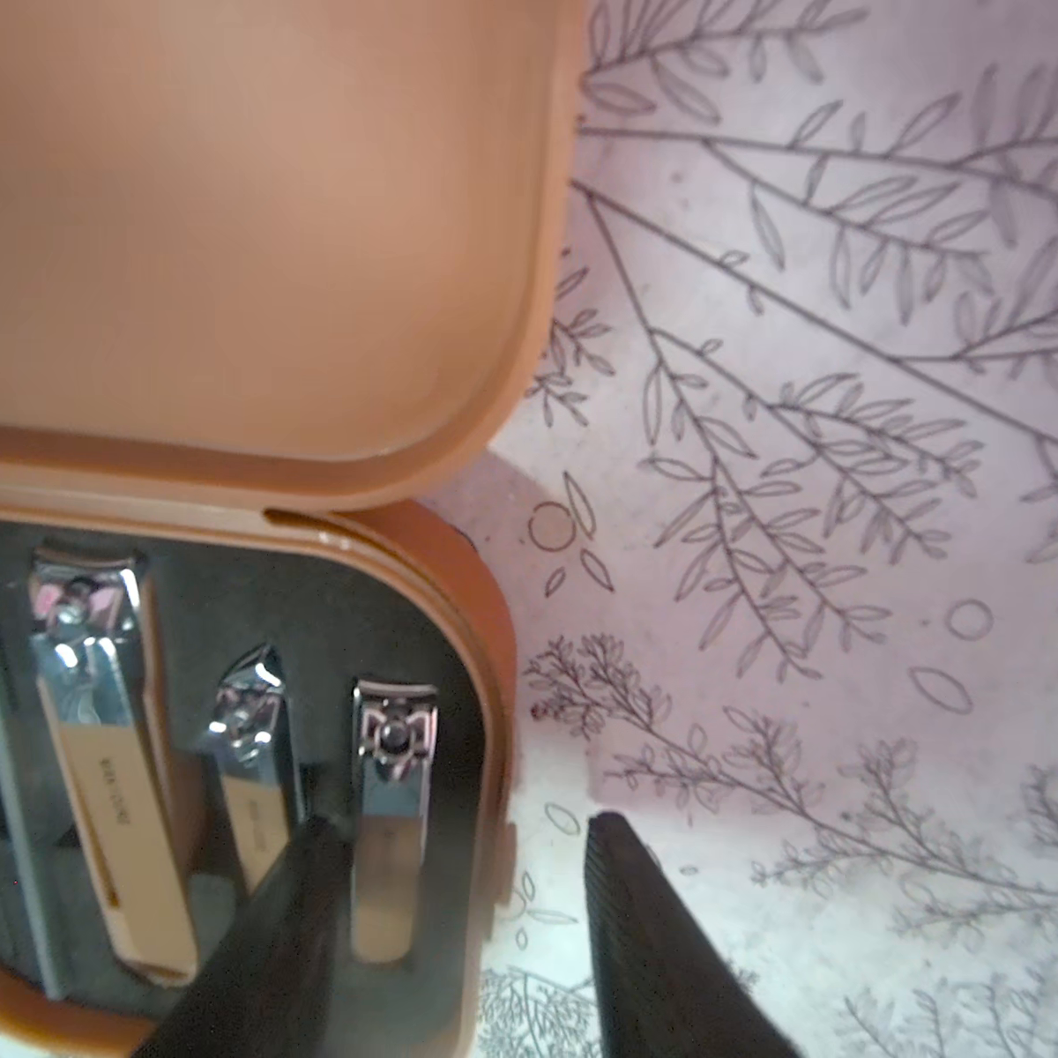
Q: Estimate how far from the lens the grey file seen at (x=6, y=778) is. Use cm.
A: 10.1 cm
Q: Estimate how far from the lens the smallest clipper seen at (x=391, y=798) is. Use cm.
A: 9.4 cm
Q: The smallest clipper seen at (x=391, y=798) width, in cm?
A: 1.1 cm
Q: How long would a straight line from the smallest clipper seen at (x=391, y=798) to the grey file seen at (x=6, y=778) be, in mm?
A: 67 mm
